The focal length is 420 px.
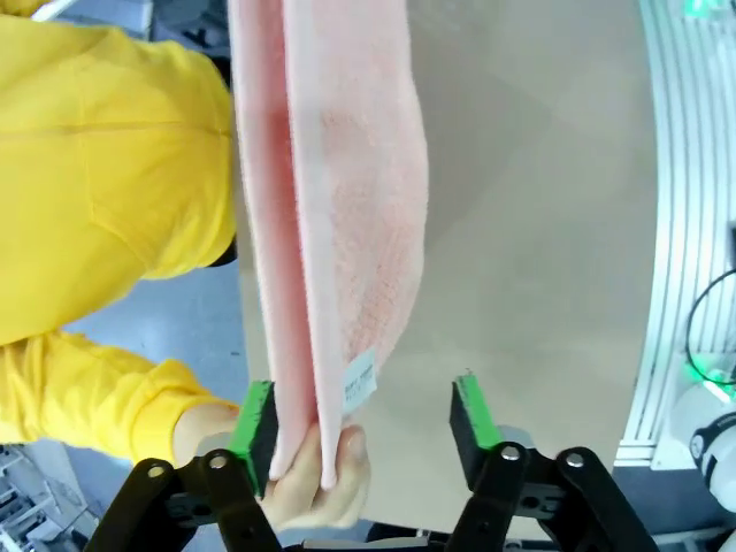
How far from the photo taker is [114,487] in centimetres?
240.6

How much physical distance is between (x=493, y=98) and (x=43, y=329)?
62.9 cm

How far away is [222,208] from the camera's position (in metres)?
0.638

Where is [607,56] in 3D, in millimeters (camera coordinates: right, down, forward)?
(309, -289, 417)

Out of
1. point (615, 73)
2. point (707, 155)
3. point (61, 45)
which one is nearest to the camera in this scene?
point (61, 45)

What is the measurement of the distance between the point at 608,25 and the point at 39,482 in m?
4.694

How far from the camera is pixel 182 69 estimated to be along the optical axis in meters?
0.510

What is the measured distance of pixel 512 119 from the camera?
475mm

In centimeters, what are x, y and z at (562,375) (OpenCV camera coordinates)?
(26.7, 12.7, 51.8)

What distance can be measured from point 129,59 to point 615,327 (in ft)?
2.384

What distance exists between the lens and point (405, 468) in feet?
2.038

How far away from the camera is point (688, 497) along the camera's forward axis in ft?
4.372

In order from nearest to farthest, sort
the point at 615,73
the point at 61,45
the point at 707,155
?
1. the point at 61,45
2. the point at 615,73
3. the point at 707,155

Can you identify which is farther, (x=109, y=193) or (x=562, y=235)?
(x=562, y=235)

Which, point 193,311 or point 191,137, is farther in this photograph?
point 193,311

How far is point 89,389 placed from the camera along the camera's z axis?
0.373 meters

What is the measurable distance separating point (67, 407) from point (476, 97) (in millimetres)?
617

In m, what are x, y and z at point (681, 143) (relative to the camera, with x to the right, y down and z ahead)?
(0.514, -0.228, 0.517)

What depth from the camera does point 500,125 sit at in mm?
482

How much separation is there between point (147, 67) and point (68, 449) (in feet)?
10.998

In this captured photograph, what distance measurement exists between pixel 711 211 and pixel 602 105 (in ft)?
1.021

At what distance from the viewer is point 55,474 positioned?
261.6 cm

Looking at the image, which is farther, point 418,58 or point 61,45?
point 418,58
